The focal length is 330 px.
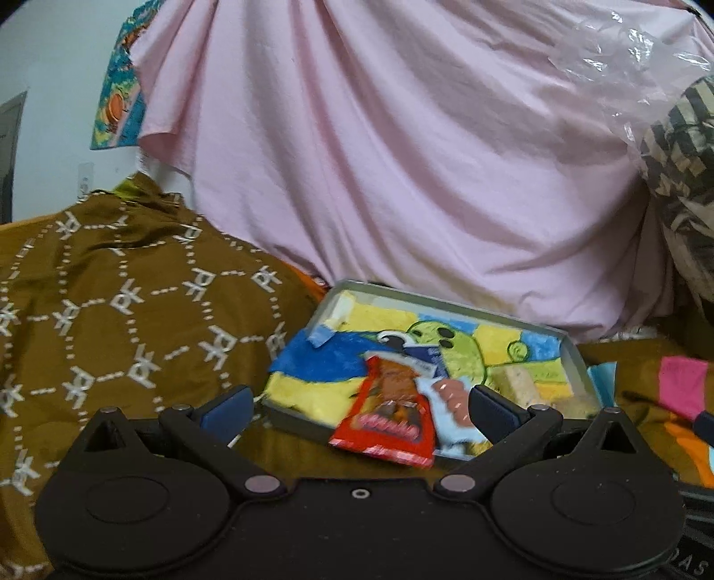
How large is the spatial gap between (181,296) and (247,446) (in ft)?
0.48

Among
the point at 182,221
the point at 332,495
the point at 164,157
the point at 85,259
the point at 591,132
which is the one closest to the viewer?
the point at 332,495

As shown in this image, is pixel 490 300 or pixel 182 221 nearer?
pixel 182 221

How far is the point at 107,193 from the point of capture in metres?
0.29

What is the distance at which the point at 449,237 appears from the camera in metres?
0.43

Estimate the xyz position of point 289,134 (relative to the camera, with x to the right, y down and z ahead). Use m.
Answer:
(-0.094, -0.226, 0.387)

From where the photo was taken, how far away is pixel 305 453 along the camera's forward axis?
0.917 feet

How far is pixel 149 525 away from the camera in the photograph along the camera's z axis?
3.8 centimetres

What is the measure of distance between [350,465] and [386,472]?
33 millimetres

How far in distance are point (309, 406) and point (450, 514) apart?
0.809ft

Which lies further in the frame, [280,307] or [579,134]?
[579,134]

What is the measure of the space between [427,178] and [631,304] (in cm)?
39.9

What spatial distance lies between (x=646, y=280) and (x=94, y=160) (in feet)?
3.59

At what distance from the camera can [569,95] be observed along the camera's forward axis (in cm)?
37.0

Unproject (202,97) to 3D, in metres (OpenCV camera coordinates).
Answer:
(-0.231, -0.306, 0.374)

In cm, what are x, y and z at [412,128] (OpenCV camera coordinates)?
(6.8, -24.1, 40.0)

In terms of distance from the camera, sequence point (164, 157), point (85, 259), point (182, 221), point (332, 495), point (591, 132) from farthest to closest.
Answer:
point (164, 157) > point (591, 132) > point (182, 221) > point (85, 259) > point (332, 495)

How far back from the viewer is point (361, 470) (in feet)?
0.87

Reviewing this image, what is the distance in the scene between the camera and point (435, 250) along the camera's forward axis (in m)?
0.42

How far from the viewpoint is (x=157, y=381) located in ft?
0.78

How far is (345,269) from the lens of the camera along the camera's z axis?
45.1cm

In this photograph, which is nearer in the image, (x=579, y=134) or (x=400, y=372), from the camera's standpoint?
(x=400, y=372)

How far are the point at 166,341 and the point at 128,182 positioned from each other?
0.846ft
